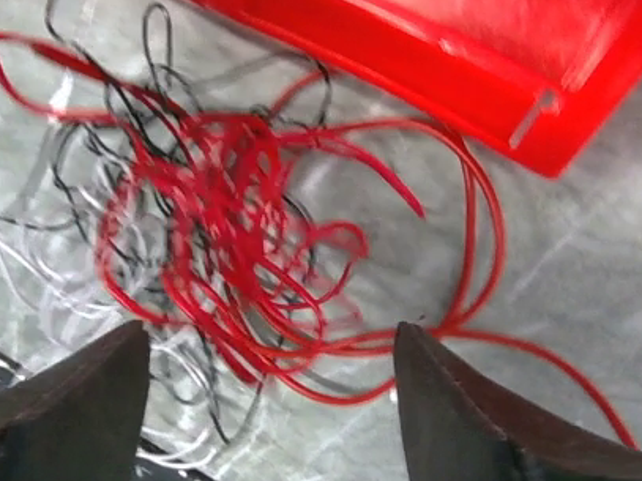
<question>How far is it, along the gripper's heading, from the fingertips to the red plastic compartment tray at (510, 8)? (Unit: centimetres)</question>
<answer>10.4 cm</answer>
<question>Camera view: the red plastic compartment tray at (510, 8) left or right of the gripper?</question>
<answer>right</answer>
